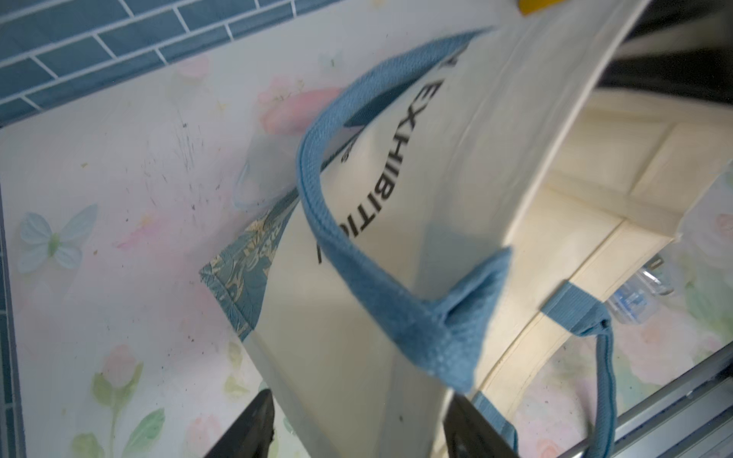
How far does the camera sit from the spot at 242,137?
A. 39.2 centimeters B. 11.0 centimeters C. 20.8 centimeters D. 5.9 centimeters
=> A
How far is the spot at 559,250 away from the spot at 242,137?
A. 62.7 centimeters B. 90.8 centimeters C. 43.3 centimeters
=> C
Based on this photo, what's the distance between the spot at 170,15 and the spot at 218,407?
A. 25.9 centimeters B. 54.6 centimeters
=> B
How far does the camera sit from the spot at 225,193?
A. 36.6 centimeters B. 65.2 centimeters
=> A
